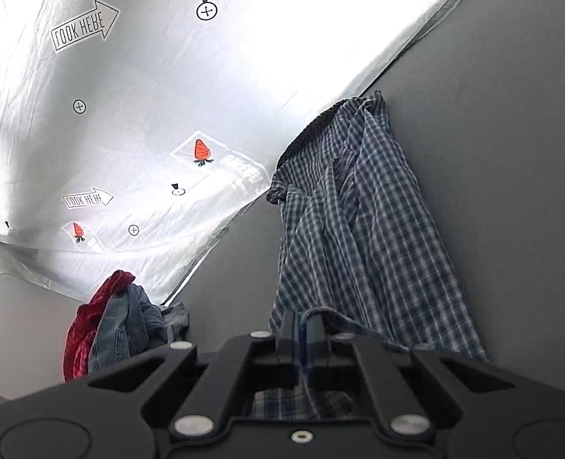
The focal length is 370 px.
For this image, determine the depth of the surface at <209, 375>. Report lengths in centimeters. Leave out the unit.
7.6

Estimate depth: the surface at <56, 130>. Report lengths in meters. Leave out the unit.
0.594

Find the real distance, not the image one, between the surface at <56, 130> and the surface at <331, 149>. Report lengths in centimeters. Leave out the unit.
51.8

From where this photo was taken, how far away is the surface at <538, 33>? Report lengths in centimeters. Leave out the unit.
28.4

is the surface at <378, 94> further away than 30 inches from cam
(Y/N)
N

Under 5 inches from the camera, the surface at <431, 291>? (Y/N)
N

